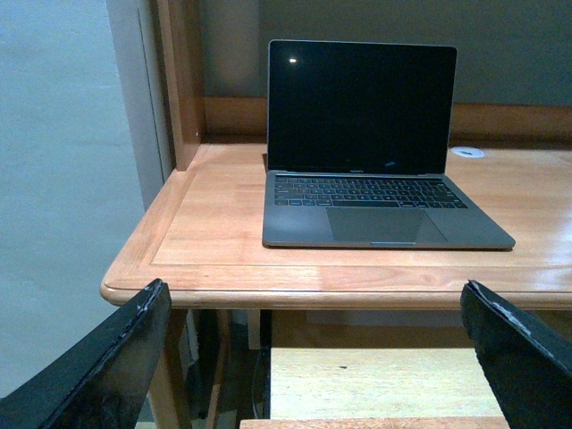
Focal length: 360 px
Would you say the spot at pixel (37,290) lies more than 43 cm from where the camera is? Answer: Yes.
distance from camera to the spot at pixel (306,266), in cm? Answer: Roughly 36.0 cm.
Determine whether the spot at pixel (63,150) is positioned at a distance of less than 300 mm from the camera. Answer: No.
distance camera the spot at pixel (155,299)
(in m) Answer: Roughly 0.089 m.
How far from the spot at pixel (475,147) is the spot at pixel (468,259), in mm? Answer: Roughly 438 mm.
